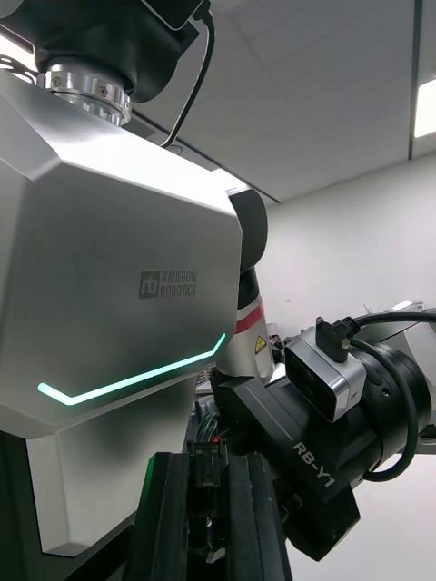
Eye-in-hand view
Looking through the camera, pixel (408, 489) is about 0.8 metres away.
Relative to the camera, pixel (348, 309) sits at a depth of 4.6 metres.
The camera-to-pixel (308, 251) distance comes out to 4.9 metres.
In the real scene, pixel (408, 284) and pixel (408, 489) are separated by 3.9 metres, point to point.
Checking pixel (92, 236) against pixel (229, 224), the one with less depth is pixel (92, 236).
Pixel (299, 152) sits 4.0 metres from the camera.
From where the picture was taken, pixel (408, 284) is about 4.2 metres away.
